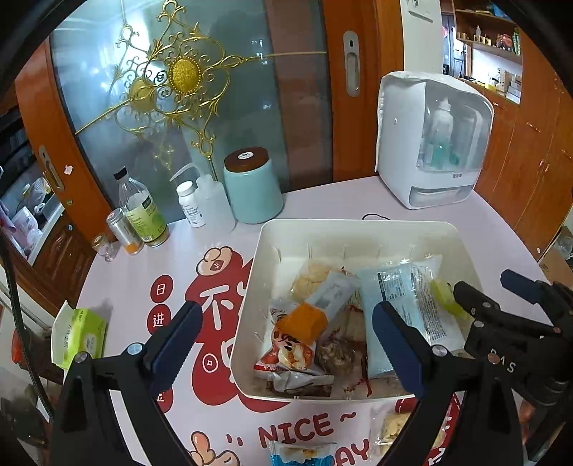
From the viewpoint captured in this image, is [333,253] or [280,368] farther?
[333,253]

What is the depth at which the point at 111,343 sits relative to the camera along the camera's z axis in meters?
0.290

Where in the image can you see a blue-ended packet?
(301, 452)

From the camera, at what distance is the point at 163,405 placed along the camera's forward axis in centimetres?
22.3

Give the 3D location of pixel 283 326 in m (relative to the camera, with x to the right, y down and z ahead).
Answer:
(-0.002, 0.094, 0.237)

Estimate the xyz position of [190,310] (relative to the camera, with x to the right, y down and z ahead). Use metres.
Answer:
(-0.045, 0.033, 0.096)

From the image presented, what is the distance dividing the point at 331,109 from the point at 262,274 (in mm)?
399

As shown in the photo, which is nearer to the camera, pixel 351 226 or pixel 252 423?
pixel 252 423

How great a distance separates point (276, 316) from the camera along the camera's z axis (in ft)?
0.874

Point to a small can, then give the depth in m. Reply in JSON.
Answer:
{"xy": [124, 231], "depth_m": 0.403}

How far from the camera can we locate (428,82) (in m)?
0.244

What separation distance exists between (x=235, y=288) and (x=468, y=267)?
0.370 meters

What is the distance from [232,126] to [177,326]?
17.74 inches

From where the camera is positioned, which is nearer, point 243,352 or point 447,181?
point 243,352

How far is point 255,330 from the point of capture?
265mm

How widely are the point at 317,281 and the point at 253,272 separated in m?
0.099

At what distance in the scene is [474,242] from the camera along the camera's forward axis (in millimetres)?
352

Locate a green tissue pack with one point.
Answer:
[81, 337]

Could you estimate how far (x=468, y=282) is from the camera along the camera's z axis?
0.228 meters

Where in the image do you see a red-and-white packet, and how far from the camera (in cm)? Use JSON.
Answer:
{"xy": [290, 353], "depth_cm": 23.3}

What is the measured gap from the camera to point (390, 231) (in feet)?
1.025

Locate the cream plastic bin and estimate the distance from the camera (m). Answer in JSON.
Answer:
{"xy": [355, 229], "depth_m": 0.321}

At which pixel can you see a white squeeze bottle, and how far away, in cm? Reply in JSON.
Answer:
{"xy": [211, 201], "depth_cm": 39.5}
